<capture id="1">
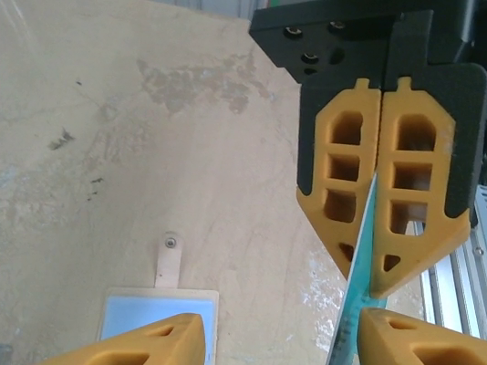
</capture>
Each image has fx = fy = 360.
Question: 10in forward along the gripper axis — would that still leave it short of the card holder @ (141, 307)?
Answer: No.

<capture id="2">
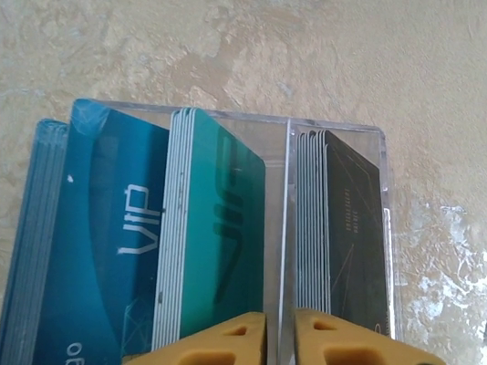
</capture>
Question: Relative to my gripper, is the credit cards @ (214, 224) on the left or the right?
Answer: Left.

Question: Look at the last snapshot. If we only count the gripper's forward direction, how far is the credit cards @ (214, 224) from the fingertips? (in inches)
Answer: Approx. 0.9in.

